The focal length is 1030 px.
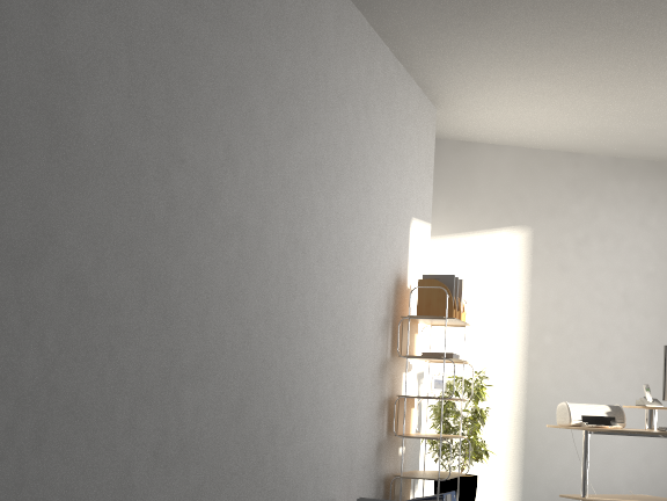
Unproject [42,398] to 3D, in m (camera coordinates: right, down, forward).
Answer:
(-0.84, 0.43, 3.02)

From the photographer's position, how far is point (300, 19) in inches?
196

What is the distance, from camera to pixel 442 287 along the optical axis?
6.56 metres

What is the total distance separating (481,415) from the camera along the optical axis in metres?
7.66

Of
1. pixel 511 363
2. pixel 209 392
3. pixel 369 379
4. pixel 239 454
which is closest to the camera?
pixel 209 392

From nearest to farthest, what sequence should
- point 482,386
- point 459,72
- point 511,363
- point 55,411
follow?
point 55,411
point 459,72
point 482,386
point 511,363

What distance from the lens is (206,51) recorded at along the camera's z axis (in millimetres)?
4028

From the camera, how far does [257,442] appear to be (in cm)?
449

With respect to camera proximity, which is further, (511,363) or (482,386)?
(511,363)

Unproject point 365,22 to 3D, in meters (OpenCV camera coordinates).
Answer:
(0.19, -1.29, 5.93)

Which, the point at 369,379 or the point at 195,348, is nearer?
the point at 195,348

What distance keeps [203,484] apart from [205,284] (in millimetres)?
774

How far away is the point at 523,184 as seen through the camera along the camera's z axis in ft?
27.8

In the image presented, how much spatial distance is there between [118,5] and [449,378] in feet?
17.5

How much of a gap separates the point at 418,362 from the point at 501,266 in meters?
1.56

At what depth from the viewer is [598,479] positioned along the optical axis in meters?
8.23

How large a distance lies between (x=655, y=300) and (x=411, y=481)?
114 inches

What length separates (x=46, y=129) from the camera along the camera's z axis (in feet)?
10.0

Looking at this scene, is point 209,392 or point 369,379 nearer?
point 209,392

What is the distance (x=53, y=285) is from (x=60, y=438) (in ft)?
1.50

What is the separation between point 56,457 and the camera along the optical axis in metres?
3.08

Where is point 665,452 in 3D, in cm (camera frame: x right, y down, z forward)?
(278, 169, 834)

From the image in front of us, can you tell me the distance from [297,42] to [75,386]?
231 centimetres
